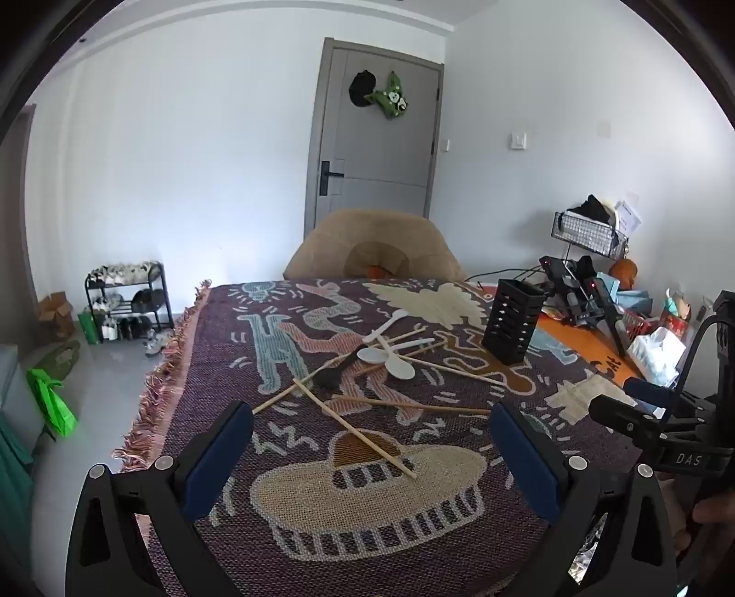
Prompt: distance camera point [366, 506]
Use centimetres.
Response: about 20 centimetres

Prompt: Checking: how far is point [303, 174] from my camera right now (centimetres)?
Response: about 158 centimetres

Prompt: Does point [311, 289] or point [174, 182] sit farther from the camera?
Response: point [174, 182]

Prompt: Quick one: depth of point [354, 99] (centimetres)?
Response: about 141 centimetres

